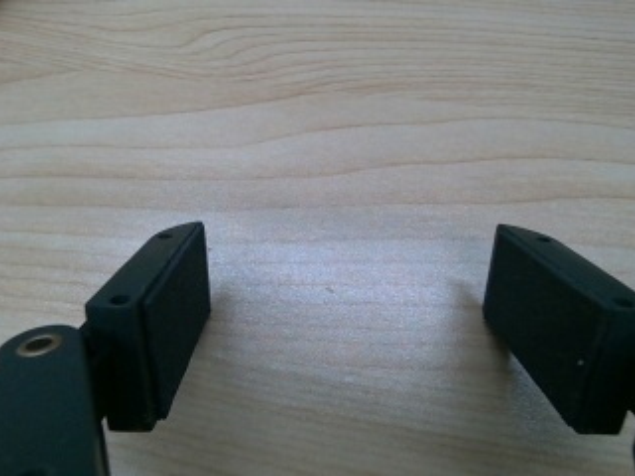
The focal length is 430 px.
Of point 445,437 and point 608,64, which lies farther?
point 608,64

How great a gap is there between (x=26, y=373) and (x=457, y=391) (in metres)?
0.080

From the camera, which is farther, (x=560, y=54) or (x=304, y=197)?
(x=560, y=54)

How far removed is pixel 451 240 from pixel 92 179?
100mm

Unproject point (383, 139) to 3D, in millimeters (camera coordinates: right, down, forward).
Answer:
(20, -29, 128)

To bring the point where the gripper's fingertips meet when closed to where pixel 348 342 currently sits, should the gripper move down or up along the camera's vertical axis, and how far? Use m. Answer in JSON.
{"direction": "down", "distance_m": 0.017}

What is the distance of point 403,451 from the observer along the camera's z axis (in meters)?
0.088

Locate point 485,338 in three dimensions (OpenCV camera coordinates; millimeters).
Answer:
(39, 23, 100)

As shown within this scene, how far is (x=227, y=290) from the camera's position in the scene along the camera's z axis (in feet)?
0.344

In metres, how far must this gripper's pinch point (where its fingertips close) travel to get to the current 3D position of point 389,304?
0.016

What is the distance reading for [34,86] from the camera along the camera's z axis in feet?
0.453

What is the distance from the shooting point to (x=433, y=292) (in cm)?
10.5

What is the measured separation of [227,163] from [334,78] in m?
0.047

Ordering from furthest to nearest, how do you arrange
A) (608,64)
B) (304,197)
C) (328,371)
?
(608,64), (304,197), (328,371)

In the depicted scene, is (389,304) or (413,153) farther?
(413,153)

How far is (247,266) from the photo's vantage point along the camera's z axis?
0.354ft

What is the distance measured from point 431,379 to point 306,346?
0.094 ft

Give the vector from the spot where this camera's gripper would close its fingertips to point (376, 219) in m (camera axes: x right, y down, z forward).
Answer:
(0.008, -0.011, 0.003)

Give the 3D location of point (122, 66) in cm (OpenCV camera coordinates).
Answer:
(-6.5, -5.7, 14.3)

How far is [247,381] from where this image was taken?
0.095 m

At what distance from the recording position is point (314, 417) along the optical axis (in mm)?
91

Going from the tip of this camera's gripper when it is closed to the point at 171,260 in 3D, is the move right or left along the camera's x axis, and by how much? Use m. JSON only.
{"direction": "left", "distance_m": 0.033}

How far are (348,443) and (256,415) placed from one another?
2.0cm

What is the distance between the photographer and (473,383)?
0.095m

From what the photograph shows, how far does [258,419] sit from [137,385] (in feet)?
0.113

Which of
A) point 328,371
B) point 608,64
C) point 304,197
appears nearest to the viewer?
point 328,371

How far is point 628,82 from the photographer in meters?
0.142
